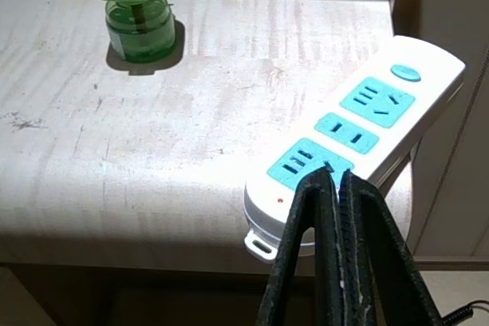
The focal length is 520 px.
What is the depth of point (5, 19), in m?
0.385
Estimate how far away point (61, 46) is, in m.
0.366
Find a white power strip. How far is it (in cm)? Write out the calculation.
Position in the image: (354, 135)
Opposite edges: (313, 108), (379, 184)
Apparent size = √((379 − 313)² + (184 − 108)²) = 101 px
True size ≈ 5.6 cm
Distance = focal length × true size ÷ apparent size = 520 × 5.6 ÷ 101 = 28.8 cm
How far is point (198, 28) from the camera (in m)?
0.382
